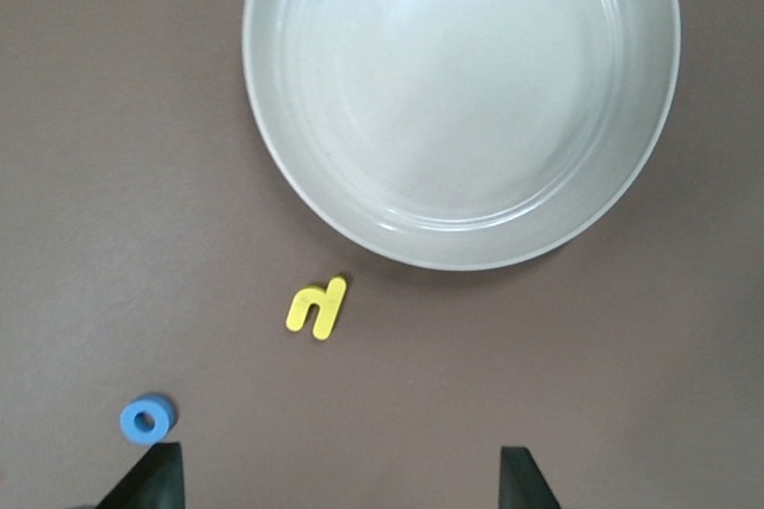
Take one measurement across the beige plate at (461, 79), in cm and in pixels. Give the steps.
True size ≈ 19.4 cm
Edge pixels: (248, 97), (672, 97)
Size in pixels = 672 - 248 = 424 px
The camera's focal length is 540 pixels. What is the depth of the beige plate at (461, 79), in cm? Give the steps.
Distance from the camera = focal length * true size / size in pixels = 540 * 19.4 / 424 = 24.7 cm
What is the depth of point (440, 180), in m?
0.272
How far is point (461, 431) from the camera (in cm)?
30.1
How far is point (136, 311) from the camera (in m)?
0.278
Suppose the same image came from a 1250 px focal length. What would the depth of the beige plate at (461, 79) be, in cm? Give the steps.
Distance from the camera = focal length * true size / size in pixels = 1250 * 19.4 / 424 = 57.2 cm
